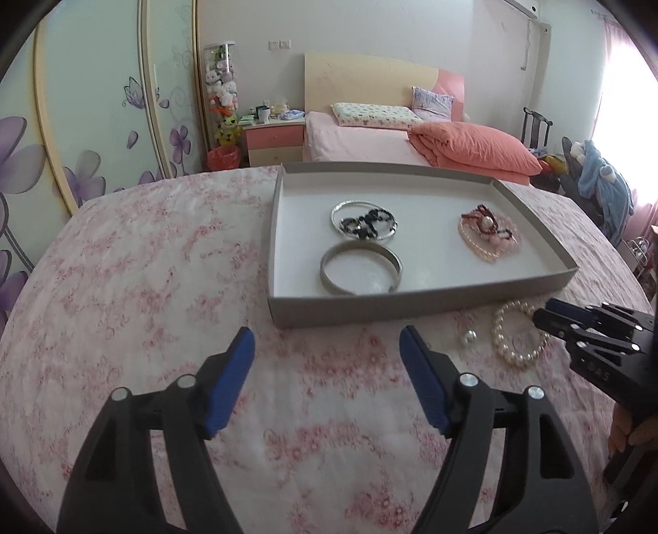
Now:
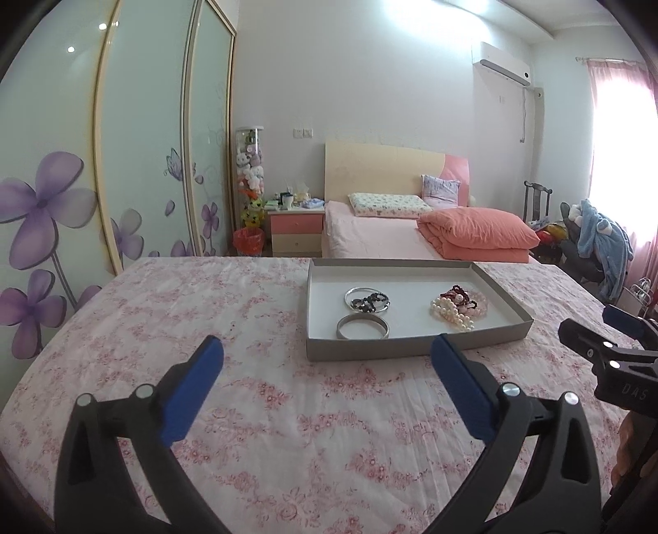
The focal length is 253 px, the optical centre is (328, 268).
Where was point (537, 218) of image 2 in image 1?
[535, 146]
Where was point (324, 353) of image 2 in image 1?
[299, 318]
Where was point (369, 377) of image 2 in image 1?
[376, 354]
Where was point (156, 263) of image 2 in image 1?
[101, 204]
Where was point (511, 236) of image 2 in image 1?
[513, 158]
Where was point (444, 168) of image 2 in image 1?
[437, 83]
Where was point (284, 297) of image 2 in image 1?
[244, 221]
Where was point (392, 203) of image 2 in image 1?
[379, 113]
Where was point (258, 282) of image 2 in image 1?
[211, 204]
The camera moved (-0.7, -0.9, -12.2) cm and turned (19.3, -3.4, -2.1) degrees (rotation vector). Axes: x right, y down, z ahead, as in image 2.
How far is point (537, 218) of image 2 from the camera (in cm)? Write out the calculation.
Match in image 1: (535, 146)
Lens distortion: too large to triangulate
Depth by eye ≈ 201.0 cm
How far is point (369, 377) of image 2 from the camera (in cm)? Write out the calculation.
Match in image 1: (376, 354)
Lens distortion: too large to triangulate
Depth by eye ≈ 25.2 cm
